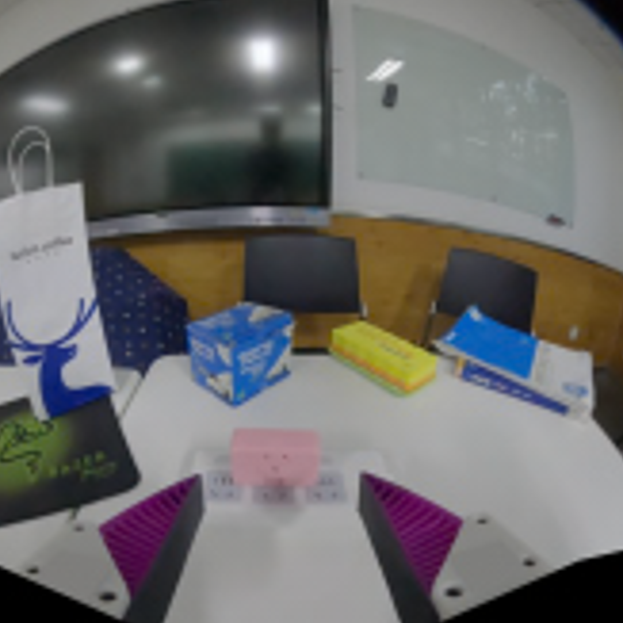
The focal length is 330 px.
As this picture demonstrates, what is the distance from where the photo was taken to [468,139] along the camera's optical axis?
1342 mm

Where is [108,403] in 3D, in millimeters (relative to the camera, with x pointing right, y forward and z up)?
(-264, 368, -114)

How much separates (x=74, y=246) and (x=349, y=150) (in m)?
1.274

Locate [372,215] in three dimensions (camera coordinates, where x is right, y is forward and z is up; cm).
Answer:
(27.6, 144.1, 43.1)

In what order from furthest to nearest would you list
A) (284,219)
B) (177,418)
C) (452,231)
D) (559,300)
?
(559,300) → (452,231) → (284,219) → (177,418)

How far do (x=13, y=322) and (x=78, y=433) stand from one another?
0.155m

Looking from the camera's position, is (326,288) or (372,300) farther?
(372,300)

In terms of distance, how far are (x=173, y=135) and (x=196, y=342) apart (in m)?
1.067

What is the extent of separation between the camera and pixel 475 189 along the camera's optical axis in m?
1.451

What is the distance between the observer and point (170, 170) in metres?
1.141

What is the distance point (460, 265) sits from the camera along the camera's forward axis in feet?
4.253

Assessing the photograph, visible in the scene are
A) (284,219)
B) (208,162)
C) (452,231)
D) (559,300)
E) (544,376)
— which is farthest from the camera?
(559,300)

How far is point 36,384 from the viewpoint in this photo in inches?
11.54

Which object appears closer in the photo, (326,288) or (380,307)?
(326,288)

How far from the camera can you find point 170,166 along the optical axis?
1135 mm

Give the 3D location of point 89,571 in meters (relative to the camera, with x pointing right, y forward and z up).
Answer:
(-0.062, 0.056, -0.072)

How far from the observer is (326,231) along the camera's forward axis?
1.451 m

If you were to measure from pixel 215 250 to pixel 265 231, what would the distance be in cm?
23.2

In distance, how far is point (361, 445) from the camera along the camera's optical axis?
344mm

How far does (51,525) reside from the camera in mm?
183

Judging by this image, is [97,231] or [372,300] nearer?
[97,231]

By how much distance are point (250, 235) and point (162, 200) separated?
40.6cm

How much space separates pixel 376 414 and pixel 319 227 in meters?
1.156
